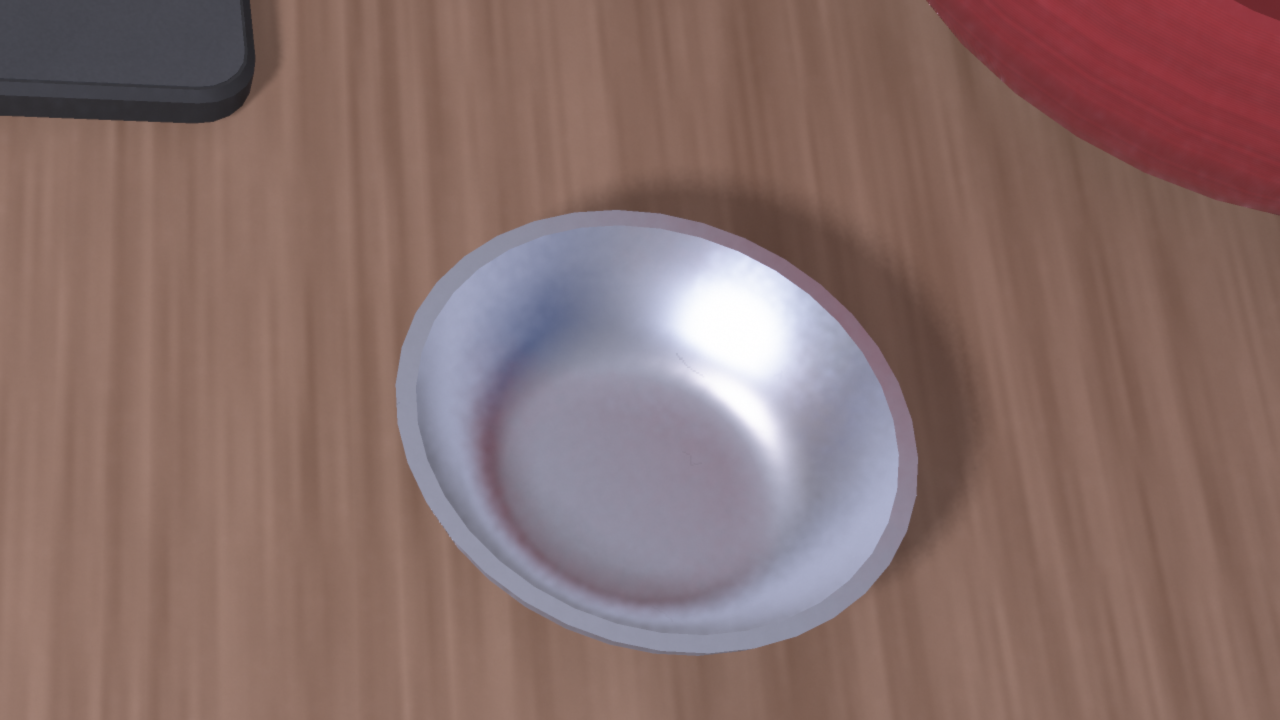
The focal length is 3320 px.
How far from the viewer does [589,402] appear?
510 mm

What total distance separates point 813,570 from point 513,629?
4.5 centimetres

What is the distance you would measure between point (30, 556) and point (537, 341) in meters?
0.085

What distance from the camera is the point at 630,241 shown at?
512 millimetres

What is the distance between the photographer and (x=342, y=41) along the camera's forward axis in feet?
1.793

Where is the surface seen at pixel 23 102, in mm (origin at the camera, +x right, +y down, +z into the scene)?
(-96, -40, 517)

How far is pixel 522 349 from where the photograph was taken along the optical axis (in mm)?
508

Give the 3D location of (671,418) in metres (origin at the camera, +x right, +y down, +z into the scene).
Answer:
(0.005, 0.009, 0.511)

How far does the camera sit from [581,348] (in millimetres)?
514

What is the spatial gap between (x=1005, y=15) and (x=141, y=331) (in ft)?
0.461

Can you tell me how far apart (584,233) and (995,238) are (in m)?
0.082

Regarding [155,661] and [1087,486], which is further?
[1087,486]

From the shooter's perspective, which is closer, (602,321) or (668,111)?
(602,321)

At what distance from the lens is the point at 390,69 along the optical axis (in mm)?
545

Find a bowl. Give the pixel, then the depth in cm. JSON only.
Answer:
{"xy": [656, 432], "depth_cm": 50.9}

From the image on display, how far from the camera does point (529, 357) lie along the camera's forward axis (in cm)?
50.9

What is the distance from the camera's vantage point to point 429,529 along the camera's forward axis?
19.44 inches

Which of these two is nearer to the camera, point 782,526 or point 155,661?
point 155,661
